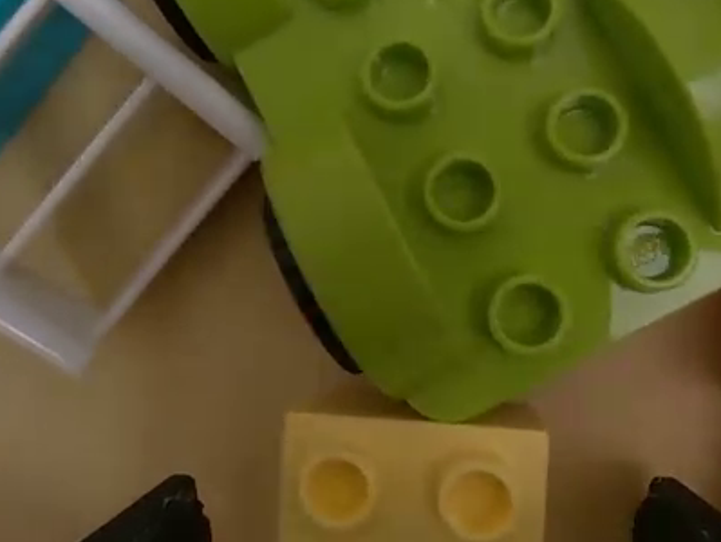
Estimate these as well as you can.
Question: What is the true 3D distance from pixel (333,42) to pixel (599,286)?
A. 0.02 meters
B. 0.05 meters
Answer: B

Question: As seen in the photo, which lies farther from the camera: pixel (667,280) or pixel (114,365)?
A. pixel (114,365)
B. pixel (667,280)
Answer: A

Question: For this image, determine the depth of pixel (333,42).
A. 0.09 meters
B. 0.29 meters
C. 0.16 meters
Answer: A

